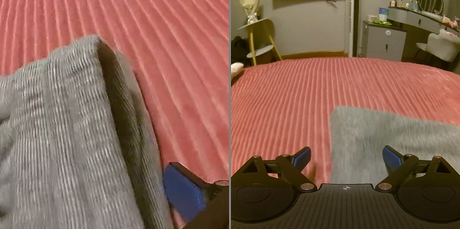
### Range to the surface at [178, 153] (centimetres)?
20.1 centimeters

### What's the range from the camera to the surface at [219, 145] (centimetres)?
19.7 centimeters

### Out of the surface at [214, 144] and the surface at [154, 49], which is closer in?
the surface at [214, 144]

